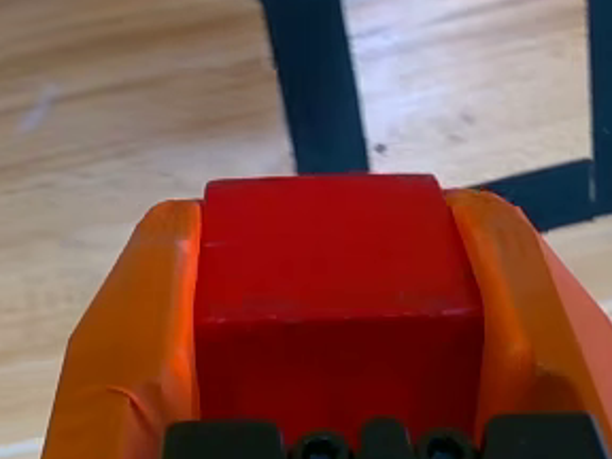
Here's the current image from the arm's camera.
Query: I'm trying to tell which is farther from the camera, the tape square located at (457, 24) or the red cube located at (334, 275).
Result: the tape square
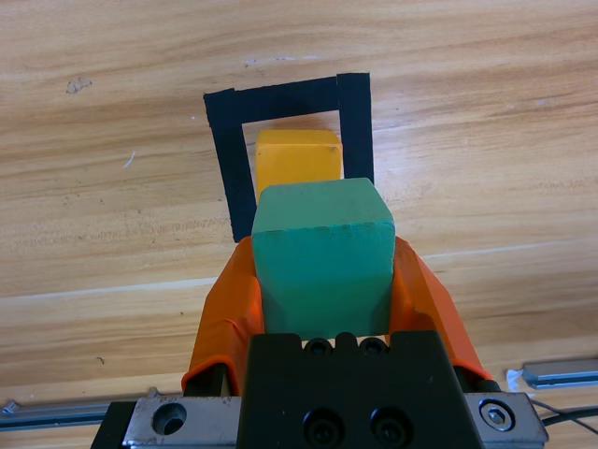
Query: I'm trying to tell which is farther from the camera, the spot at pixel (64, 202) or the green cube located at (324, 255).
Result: the spot at pixel (64, 202)
